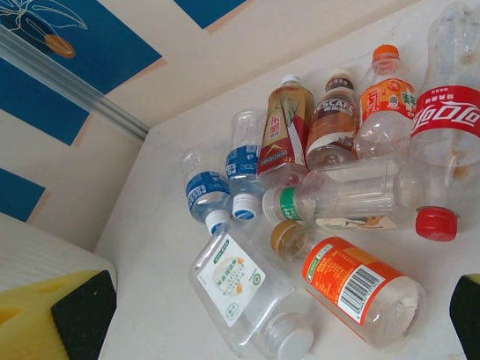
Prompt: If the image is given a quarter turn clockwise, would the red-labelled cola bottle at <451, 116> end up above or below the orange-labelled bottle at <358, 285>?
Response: below

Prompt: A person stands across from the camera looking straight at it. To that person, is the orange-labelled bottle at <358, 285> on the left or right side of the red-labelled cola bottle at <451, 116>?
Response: right

